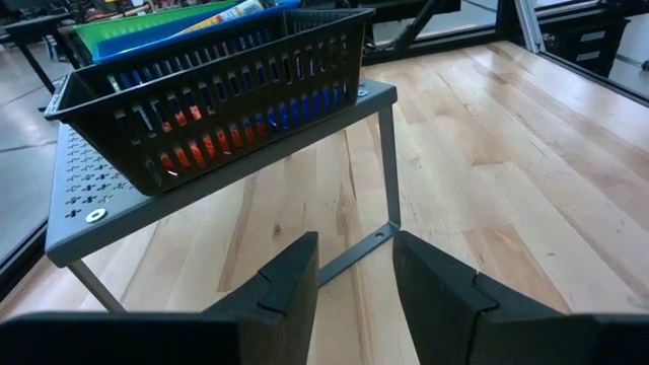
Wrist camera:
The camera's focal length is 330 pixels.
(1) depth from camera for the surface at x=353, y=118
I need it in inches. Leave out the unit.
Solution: 8
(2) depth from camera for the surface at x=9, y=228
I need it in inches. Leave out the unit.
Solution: 86
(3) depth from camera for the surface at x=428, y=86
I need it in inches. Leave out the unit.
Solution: 22
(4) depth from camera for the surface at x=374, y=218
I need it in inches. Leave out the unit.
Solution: 12
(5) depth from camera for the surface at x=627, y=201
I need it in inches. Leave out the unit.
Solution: 11
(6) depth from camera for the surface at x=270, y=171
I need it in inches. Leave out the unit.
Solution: 16
